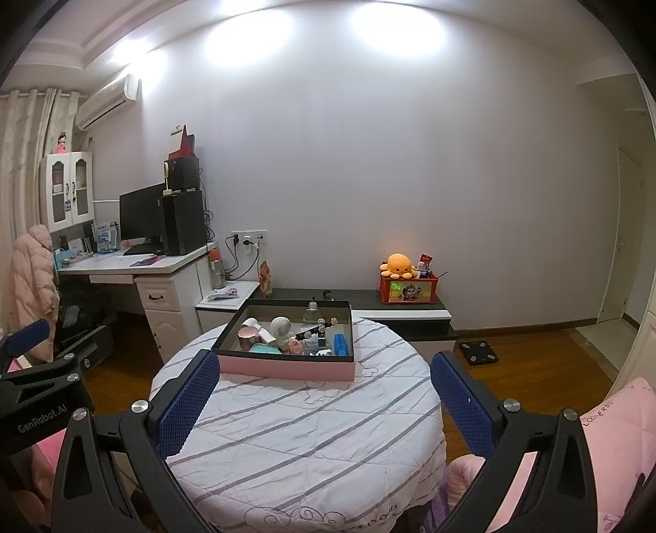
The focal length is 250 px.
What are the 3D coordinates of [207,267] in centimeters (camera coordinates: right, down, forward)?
(-74.4, -9.0, 150.5)

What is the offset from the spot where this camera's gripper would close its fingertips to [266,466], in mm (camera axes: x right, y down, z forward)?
(-79, 221, 147)

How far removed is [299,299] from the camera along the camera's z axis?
152.6 cm

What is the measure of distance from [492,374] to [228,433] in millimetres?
1620

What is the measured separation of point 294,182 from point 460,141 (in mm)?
1122

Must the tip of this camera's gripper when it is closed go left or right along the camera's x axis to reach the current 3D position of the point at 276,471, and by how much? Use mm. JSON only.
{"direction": "left", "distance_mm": 64}

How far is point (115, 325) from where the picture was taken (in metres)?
1.84

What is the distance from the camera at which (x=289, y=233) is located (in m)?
1.57

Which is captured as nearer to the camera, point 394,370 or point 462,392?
point 462,392

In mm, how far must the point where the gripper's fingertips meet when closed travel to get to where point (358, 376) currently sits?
371

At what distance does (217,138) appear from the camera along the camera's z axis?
1377 millimetres

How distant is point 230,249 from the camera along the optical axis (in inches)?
64.12

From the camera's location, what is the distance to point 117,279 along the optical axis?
1.17m

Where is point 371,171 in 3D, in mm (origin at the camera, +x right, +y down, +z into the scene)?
(290, -662, 1404)

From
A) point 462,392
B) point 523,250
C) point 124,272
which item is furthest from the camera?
point 523,250

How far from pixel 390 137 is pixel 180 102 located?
1.52 meters

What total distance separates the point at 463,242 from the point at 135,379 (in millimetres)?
2404

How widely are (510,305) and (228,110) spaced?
2512 millimetres

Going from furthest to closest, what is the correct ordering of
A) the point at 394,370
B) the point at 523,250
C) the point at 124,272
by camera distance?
the point at 523,250
the point at 124,272
the point at 394,370

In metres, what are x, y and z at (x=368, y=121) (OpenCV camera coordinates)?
(0.277, -0.970, 1.297)

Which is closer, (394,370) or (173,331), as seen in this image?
(394,370)

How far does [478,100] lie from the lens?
114.6cm

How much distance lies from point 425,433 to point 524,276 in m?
1.88

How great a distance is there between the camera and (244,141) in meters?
1.38

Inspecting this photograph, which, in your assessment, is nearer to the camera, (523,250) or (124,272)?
(124,272)

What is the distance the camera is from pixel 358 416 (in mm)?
367

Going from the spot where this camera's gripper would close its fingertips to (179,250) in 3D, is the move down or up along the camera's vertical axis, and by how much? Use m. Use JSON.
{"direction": "up", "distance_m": 0.215}
